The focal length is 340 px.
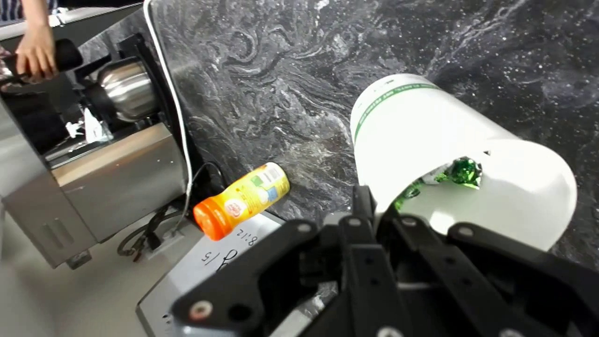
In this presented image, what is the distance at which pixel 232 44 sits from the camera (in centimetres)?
55.0

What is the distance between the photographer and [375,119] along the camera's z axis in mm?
186

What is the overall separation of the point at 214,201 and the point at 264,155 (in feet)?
0.483

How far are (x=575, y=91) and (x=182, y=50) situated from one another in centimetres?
65.6

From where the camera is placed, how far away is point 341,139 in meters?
0.474

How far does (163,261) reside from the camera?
806 mm

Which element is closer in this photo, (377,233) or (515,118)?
(377,233)

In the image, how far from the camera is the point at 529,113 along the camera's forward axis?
0.280m

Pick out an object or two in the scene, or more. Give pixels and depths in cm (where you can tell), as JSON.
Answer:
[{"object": "handwritten sign", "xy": [210, 262], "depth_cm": 71.7}, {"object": "steel appliance", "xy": [117, 182], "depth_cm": 81.6}, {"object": "orange cap", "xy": [213, 219], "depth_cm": 55.4}, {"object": "white cord", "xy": [172, 89]}, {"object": "candy", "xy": [464, 172]}]

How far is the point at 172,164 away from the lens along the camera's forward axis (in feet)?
2.915

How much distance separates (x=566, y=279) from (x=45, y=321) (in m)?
0.822

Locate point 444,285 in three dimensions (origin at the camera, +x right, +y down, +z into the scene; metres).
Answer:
(0.036, 0.030, 0.088)

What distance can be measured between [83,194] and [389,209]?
2.720 ft

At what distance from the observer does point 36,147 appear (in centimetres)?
74.0

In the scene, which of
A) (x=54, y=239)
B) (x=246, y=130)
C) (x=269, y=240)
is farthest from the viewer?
(x=54, y=239)

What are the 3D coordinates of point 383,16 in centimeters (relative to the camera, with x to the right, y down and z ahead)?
(7.8, -14.8, 33.2)

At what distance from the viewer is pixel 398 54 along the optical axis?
0.341 m

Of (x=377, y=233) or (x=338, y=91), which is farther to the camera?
(x=338, y=91)
